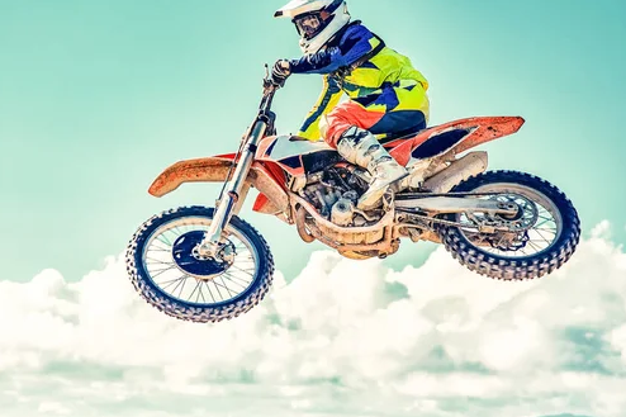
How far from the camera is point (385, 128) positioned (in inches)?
433

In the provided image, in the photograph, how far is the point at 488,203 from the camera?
10.8m

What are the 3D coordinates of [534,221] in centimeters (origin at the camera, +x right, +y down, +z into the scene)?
(249, 14, 1092)

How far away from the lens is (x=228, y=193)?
11.1 metres

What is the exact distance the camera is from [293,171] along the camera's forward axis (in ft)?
35.8

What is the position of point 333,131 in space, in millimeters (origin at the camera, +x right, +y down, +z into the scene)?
(236, -873, 10890)

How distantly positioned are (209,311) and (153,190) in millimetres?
1735

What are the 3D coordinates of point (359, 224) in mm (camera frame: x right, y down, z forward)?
(516, 184, 10764)

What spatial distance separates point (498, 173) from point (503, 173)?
0.19 ft

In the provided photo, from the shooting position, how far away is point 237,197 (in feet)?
36.3

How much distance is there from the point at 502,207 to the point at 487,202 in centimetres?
18

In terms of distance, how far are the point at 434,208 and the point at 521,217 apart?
982mm

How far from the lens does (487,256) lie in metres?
10.6

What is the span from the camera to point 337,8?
35.6 feet

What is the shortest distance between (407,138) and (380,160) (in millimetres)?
540

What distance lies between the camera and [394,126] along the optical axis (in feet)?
36.1

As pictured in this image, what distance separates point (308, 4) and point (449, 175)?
2.53m

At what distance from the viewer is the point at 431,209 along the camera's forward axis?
10.8 m
